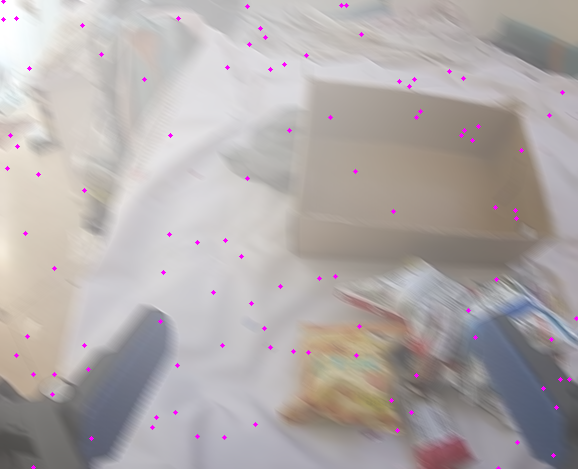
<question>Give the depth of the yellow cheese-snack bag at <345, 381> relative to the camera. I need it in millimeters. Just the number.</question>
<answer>237</answer>
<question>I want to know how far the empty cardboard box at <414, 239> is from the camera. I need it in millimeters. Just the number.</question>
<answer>331</answer>
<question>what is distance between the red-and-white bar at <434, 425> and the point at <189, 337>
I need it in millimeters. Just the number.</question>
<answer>220</answer>
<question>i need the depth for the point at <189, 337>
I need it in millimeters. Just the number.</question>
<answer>312</answer>
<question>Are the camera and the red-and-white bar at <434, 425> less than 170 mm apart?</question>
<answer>nope</answer>
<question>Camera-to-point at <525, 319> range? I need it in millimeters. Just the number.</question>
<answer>235</answer>
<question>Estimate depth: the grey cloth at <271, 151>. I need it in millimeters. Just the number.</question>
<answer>505</answer>
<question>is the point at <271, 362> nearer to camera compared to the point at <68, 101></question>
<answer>yep</answer>
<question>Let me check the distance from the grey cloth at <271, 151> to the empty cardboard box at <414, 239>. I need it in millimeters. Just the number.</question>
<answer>257</answer>
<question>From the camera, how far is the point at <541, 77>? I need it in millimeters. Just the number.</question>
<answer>893</answer>
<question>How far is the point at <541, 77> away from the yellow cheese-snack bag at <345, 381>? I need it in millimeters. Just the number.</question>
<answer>1198</answer>
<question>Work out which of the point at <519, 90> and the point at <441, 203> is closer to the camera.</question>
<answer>point at <441, 203></answer>
